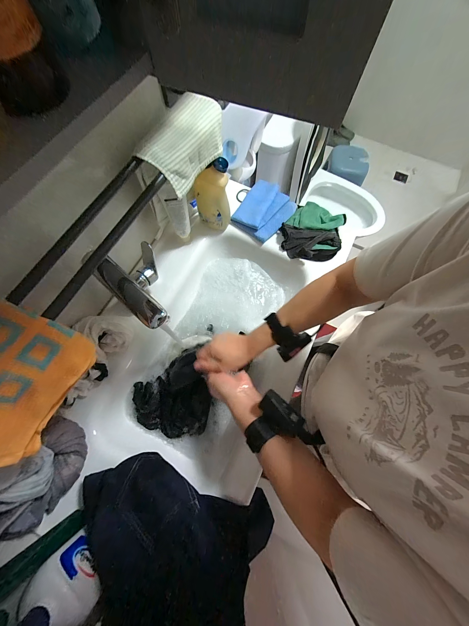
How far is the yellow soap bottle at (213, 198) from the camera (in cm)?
54.7
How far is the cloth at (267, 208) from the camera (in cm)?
63.7
